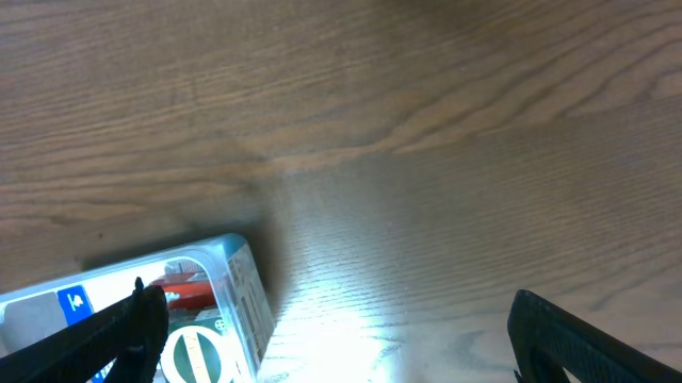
1. How far away does the point at column 490, row 176 sit from the point where this was shot?
Options: 140 millimeters | 308 millimeters
308 millimeters
2. The point at column 175, row 43: less than 600 millimeters from camera?
Options: No | Yes
Yes
3. Tell me how far into the scene the point at column 187, row 22 sits, measured from the camera.
Options: 313 millimeters | 210 millimeters | 141 millimeters | 466 millimeters
313 millimeters
4. distance camera the point at column 390, row 301
Options: 474 millimeters | 683 millimeters | 329 millimeters | 985 millimeters
329 millimeters
5. How far away from the viewer does the point at column 237, row 121 sit?
Options: 320 millimeters | 163 millimeters | 629 millimeters
320 millimeters
6. Work out how far the point at column 226, row 204 is from the camera's viewpoint.
Options: 526 millimeters | 207 millimeters | 330 millimeters
330 millimeters
7. what is distance of the point at column 238, row 238 to the camera
Options: 323 millimeters | 618 millimeters
323 millimeters
8. what is distance between the point at column 175, row 43 and the point at column 238, row 238
Options: 190 millimeters | 793 millimeters | 388 millimeters | 1620 millimeters
190 millimeters
